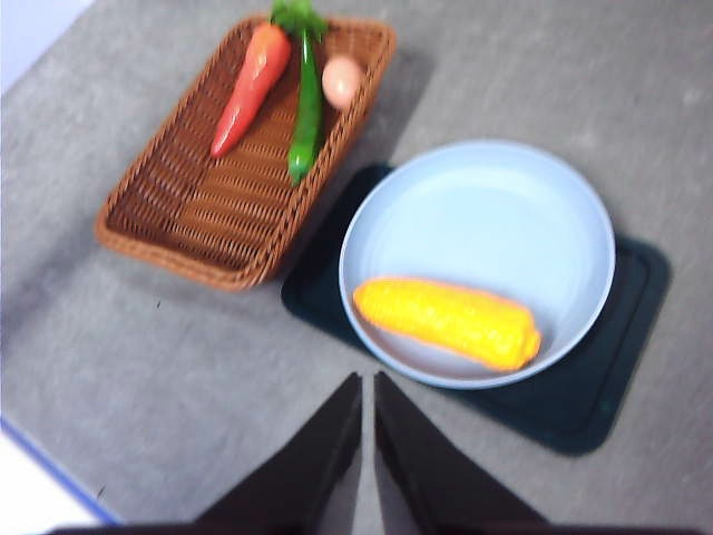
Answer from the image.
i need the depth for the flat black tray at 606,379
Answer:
33.1cm.
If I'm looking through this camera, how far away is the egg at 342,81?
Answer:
47.0cm.
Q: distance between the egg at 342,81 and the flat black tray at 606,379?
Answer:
33.5cm.
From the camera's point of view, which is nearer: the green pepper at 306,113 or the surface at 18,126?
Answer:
The green pepper at 306,113.
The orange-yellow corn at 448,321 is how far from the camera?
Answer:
33.6cm.
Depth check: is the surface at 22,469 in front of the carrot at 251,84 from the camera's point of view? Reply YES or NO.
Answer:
YES.
